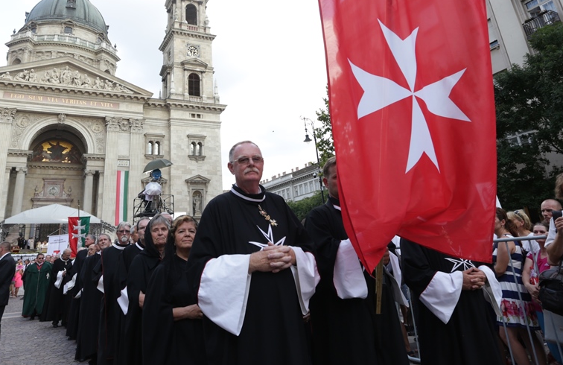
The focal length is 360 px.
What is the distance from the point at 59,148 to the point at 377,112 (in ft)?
131

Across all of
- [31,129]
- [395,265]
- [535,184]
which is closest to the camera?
[395,265]

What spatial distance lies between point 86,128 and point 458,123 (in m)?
35.9

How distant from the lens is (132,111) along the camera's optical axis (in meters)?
33.8

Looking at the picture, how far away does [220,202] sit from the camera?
8.97 feet

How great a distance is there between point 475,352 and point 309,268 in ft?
5.25

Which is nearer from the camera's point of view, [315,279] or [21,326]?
[315,279]

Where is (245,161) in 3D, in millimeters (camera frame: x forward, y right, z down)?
(2821, -285, -167)

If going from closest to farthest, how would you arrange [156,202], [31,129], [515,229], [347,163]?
1. [347,163]
2. [515,229]
3. [156,202]
4. [31,129]

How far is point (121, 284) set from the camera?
4.94 m

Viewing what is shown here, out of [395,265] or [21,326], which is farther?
[21,326]

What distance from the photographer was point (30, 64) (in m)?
31.4

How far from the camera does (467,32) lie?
2429mm

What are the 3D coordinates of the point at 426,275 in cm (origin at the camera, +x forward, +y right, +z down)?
(297, 119, 77)

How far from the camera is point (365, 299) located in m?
2.79

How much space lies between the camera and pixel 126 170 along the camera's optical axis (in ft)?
106

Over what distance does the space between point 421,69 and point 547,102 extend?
15243 mm

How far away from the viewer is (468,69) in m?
2.39

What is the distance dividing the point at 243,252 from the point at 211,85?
38077 mm

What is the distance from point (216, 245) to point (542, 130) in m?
16.2

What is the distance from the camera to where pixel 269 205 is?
9.54 ft

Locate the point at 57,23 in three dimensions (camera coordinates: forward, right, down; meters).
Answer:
(44.62, -28.07, -19.93)

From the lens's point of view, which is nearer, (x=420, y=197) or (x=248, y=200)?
(x=420, y=197)
